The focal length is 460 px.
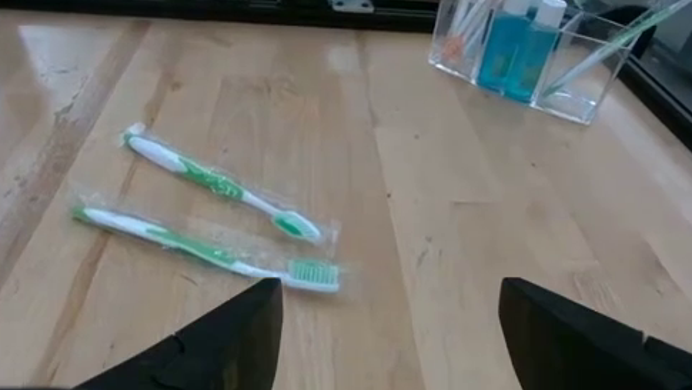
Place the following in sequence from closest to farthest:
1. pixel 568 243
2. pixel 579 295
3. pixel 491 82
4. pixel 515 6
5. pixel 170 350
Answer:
pixel 170 350 → pixel 579 295 → pixel 568 243 → pixel 515 6 → pixel 491 82

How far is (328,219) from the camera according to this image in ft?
1.042

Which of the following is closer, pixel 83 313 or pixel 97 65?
pixel 83 313

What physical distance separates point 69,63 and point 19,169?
160 mm

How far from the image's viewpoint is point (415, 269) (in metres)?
0.291

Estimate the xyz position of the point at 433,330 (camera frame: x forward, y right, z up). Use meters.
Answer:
(0.258, 0.050, -0.077)

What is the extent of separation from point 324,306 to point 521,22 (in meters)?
0.326

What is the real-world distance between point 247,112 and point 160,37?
0.173m

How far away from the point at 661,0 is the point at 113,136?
1.533ft

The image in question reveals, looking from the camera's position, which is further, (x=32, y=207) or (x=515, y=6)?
(x=515, y=6)

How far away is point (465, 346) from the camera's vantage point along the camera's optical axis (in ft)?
0.828

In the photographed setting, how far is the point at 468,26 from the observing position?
1.570 feet

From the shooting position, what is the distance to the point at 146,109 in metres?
0.396

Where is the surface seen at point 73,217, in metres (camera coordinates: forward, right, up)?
(0.297, -0.177, -0.015)

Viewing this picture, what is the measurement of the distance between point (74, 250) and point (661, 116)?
20.98 inches

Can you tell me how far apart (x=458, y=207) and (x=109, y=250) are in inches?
9.33

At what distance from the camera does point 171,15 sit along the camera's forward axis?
533 mm

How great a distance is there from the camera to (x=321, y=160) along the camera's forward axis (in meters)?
0.365

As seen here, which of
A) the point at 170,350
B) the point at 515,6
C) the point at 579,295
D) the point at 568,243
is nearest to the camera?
the point at 170,350

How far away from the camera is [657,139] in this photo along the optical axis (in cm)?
44.1

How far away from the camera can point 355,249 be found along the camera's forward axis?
0.980ft

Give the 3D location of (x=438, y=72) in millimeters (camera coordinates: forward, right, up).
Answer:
(498, 99, 130)

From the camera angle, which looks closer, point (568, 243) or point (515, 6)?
point (568, 243)
